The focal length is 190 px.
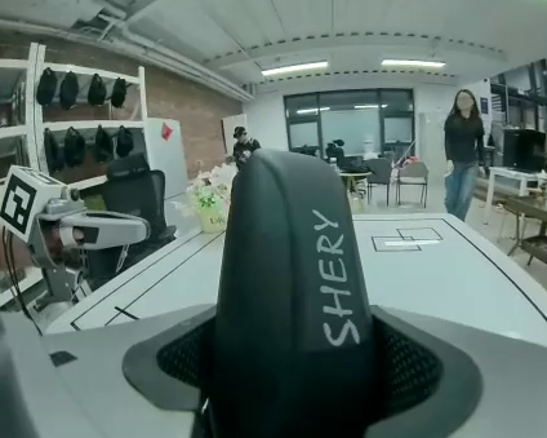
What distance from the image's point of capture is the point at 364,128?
4.407 m

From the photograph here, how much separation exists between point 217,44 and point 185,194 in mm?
2611

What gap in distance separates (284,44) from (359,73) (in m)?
2.393

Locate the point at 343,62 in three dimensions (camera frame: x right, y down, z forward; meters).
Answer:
(1.439, -3.416, 3.329)

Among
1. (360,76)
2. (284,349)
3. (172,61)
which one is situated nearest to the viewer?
(284,349)

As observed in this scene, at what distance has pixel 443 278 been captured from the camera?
232 millimetres

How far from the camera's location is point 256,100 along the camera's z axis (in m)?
4.959

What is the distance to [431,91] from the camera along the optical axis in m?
3.393

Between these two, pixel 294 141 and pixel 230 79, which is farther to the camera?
pixel 294 141

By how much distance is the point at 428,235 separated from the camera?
0.359 meters

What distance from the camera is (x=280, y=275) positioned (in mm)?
77

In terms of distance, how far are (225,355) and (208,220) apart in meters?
0.509

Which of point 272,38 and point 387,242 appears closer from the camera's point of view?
point 387,242

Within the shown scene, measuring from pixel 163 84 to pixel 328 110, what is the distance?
12.621 feet

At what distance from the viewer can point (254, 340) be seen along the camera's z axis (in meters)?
0.078

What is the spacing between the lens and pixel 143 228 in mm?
215

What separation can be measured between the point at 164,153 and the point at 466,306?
2436 millimetres

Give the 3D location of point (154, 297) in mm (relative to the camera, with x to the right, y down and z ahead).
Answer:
(-213, 138, 309)

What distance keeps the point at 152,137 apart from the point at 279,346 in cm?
224.9

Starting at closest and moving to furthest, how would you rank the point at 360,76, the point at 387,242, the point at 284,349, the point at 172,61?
the point at 284,349
the point at 387,242
the point at 172,61
the point at 360,76

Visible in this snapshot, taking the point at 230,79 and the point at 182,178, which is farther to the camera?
the point at 230,79

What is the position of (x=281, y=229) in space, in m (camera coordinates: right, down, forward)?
(0.004, 0.005, 0.084)

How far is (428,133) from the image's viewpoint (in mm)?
3544
